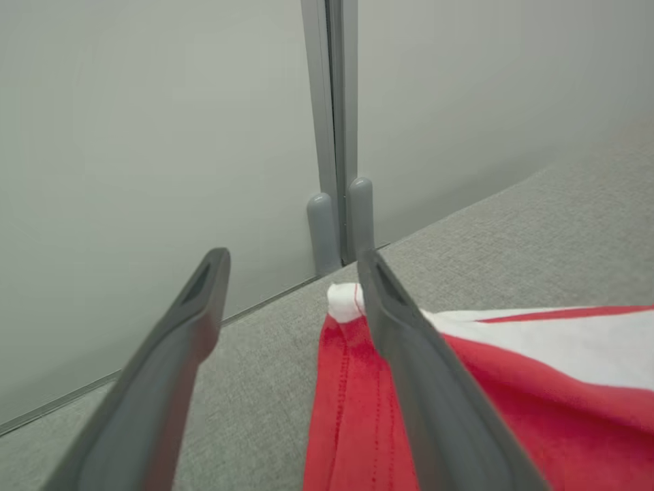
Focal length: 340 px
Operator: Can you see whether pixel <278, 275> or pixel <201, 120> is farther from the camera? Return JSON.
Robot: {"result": "pixel <278, 275>"}
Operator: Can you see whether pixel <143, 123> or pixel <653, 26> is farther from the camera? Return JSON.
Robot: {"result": "pixel <653, 26>"}
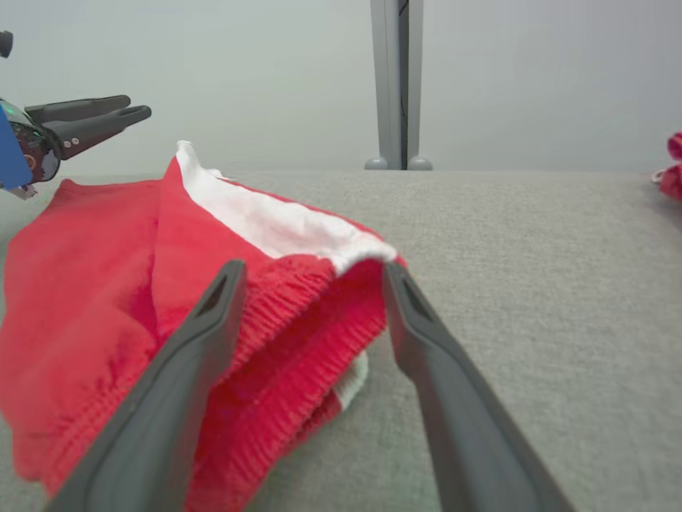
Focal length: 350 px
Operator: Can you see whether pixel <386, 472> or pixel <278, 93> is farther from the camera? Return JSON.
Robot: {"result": "pixel <278, 93>"}
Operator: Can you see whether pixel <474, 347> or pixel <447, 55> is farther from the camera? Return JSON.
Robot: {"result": "pixel <447, 55>"}
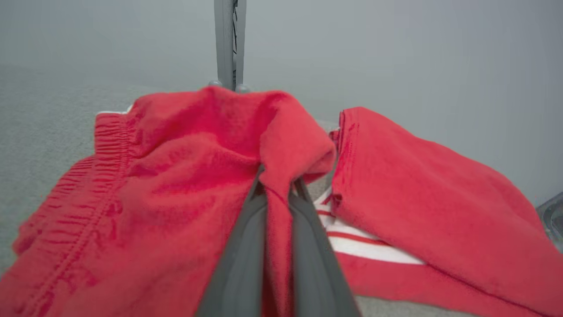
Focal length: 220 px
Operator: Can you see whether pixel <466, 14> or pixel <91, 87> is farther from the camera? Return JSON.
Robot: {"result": "pixel <466, 14>"}
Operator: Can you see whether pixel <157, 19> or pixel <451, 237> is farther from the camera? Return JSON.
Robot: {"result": "pixel <157, 19>"}
